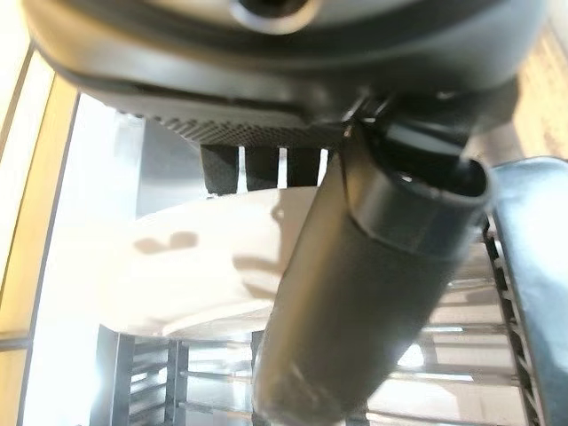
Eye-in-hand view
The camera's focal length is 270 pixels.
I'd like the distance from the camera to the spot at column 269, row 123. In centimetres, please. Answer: 6 cm
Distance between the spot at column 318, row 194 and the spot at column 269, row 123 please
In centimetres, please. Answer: 2 cm
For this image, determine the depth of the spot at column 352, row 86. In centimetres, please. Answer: 5 cm
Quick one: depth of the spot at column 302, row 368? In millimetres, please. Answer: 77 mm
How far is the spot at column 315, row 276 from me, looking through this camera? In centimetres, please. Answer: 6 cm
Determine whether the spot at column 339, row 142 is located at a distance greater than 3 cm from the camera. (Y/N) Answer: Y
